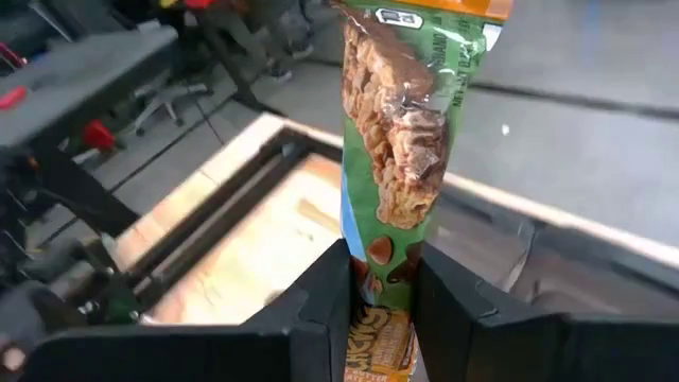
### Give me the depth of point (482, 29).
It's 3.2 inches away.

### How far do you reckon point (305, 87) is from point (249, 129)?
~77.4 inches

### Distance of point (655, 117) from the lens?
The camera is 54.6 inches from point (655, 117).

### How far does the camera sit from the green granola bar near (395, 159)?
It's about 3.2 inches away.

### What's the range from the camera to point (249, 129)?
Roughly 25.8 inches.

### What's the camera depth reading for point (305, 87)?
Estimated at 98.9 inches.

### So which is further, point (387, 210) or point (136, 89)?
Probably point (136, 89).

